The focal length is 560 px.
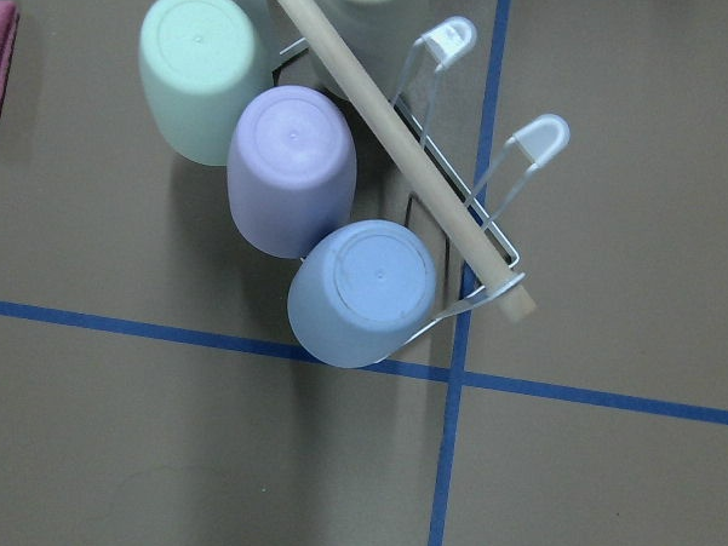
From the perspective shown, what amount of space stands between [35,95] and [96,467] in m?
0.284

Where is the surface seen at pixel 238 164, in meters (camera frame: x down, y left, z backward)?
(-0.053, 0.061, -0.269)

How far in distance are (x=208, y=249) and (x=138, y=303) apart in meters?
0.064

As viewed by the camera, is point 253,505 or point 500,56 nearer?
point 253,505

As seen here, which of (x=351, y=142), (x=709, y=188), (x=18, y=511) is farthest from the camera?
(x=709, y=188)

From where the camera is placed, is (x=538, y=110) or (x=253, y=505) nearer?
(x=253, y=505)

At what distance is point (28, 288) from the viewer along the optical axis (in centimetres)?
40.8

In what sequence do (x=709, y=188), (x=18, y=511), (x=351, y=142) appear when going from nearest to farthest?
(x=351, y=142), (x=18, y=511), (x=709, y=188)

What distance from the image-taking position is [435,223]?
0.421 m

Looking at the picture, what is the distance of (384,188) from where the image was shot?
423mm

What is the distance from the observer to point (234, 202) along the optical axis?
12.13 inches

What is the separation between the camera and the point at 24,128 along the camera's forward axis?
42.1 centimetres

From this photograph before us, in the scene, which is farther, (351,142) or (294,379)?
(294,379)

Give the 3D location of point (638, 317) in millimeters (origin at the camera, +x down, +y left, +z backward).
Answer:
(33, -203, -415)

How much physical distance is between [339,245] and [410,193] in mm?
180

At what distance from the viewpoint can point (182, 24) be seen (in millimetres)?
267

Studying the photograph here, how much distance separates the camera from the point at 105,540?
1.280ft

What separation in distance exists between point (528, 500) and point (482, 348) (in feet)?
0.366

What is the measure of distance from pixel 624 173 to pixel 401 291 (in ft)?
0.862

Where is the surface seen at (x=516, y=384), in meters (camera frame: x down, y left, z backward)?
(0.081, -0.111, -0.408)

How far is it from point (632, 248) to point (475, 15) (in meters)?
0.218

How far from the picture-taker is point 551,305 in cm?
41.5

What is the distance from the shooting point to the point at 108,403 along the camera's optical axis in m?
0.400
